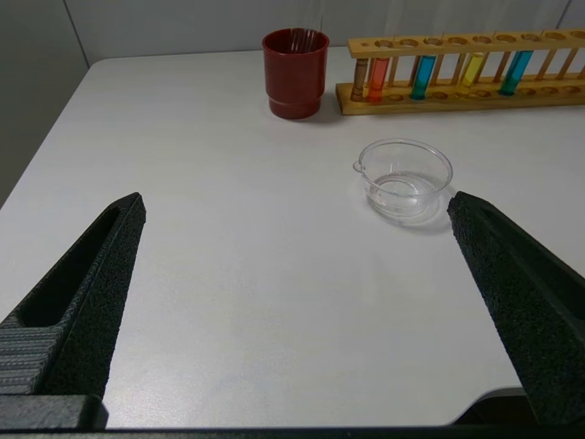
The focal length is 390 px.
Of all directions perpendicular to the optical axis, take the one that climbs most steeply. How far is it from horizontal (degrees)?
43 degrees
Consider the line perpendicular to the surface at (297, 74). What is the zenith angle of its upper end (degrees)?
87 degrees
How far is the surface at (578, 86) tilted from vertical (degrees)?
87 degrees
